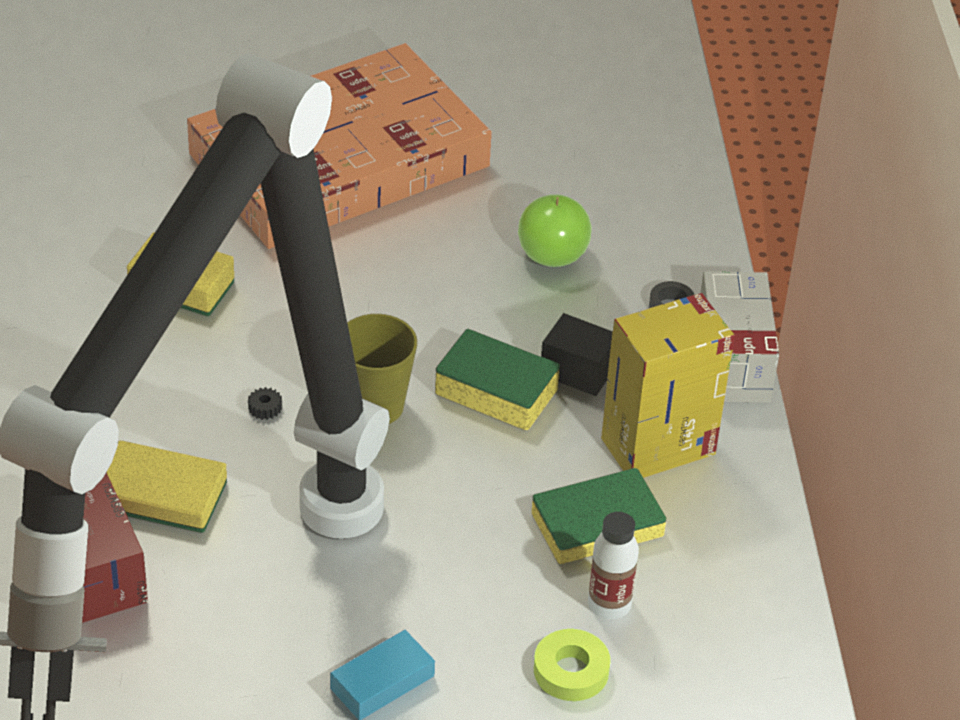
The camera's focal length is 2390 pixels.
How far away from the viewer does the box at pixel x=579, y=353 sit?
Approximately 2.47 m.
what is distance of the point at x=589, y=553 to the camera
I'd say 2.33 m.
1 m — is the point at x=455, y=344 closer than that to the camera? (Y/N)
N
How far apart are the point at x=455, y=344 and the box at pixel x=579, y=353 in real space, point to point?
Around 0.13 m, point to point.
